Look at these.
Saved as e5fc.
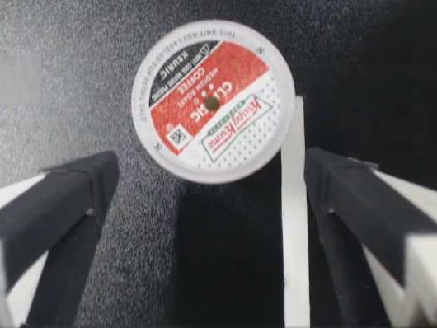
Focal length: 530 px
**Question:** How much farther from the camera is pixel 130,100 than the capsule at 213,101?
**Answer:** 4.0cm

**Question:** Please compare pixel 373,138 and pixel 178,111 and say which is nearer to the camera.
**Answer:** pixel 178,111

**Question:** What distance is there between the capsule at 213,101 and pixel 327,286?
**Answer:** 8.0cm

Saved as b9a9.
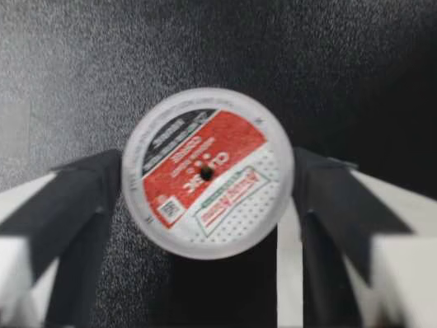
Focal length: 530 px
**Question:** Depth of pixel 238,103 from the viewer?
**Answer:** 12.0cm

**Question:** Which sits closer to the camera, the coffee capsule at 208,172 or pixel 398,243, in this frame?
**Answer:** pixel 398,243

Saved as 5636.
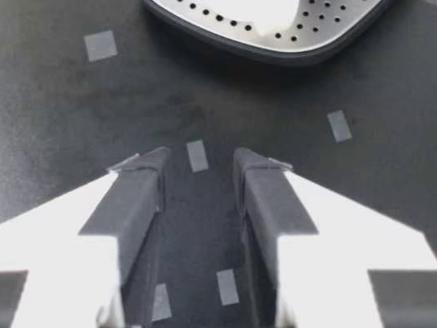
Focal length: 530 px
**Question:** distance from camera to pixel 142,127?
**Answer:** 32.9cm

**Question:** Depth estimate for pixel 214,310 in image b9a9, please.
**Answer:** 18.9cm

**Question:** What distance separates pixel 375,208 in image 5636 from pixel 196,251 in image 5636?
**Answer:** 10.9cm

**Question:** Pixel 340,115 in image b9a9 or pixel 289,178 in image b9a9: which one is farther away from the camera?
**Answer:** pixel 340,115 in image b9a9

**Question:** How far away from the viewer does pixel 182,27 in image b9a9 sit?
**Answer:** 19.9cm

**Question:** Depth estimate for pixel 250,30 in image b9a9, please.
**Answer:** 19.8cm

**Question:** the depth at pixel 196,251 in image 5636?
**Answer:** 30.8cm

